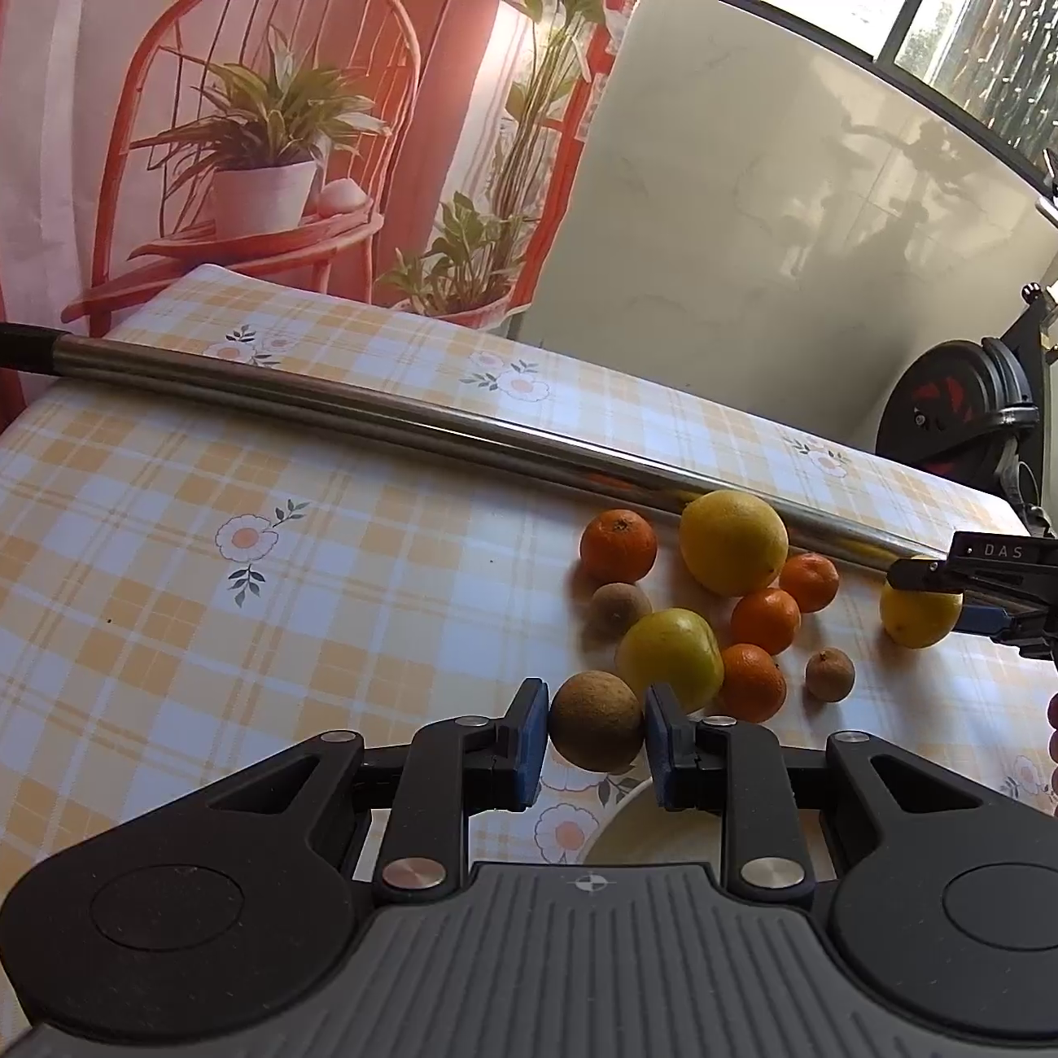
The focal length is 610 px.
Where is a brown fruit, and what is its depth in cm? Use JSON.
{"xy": [596, 719], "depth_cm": 13.2}
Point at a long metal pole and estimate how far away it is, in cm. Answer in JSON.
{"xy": [377, 410], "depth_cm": 31.9}
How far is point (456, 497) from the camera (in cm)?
32.4
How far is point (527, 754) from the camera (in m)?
0.11
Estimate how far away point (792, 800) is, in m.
0.07
